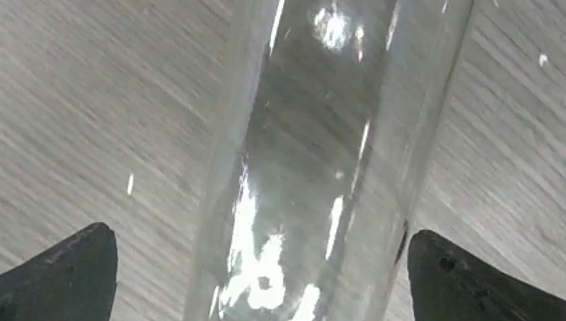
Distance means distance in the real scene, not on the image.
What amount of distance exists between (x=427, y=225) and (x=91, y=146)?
0.383 feet

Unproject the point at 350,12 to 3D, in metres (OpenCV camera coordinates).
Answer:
(0.020, -0.043, 0.170)

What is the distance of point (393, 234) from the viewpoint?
198mm

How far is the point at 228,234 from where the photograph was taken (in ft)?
0.644

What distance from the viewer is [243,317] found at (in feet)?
0.671

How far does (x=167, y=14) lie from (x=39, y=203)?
78mm

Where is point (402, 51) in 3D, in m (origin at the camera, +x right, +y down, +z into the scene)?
(0.036, -0.033, 0.176)

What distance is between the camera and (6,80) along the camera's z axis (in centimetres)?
18.0

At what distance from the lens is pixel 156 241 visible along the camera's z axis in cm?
19.9

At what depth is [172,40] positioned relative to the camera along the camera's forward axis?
0.178 metres

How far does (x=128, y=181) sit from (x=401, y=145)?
9.1 centimetres

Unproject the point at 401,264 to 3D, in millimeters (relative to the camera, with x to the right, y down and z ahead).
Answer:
(42, 37, 206)

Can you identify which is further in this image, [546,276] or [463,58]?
[546,276]

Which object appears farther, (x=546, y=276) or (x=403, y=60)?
(x=546, y=276)

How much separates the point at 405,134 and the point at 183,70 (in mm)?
73

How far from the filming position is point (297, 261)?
0.196 metres

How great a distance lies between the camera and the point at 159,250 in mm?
201

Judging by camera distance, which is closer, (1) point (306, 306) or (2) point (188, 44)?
(2) point (188, 44)

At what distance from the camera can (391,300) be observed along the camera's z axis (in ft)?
0.687

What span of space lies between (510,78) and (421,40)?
0.108 ft
